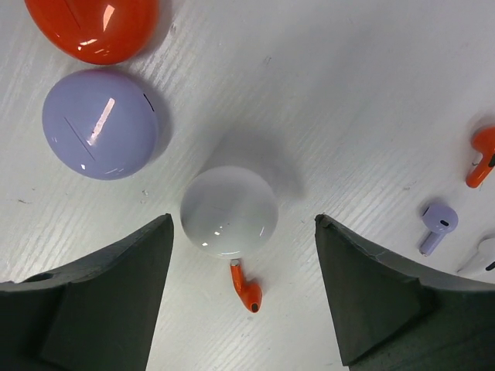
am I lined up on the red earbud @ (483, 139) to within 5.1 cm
No

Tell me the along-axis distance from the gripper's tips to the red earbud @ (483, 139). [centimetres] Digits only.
2.7

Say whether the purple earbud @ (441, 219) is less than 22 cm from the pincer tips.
Yes

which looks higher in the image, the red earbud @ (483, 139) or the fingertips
The red earbud @ (483, 139)

